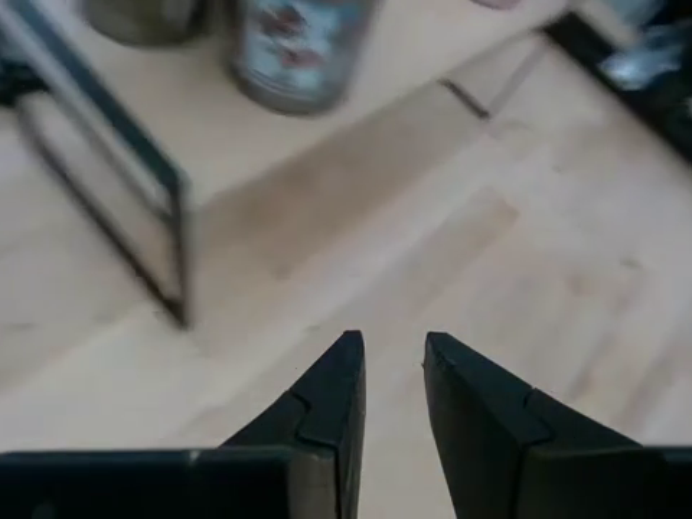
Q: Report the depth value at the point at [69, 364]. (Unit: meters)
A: I'd estimate 0.307 m.
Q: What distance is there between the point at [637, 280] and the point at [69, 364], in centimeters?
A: Somewhere around 53.3 cm.
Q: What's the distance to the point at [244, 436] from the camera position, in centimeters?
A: About 6.3 cm.
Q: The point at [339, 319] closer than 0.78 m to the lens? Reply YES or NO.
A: YES
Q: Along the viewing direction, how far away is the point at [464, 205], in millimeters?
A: Somewhere near 471 mm.
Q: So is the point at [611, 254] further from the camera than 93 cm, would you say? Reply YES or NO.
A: NO
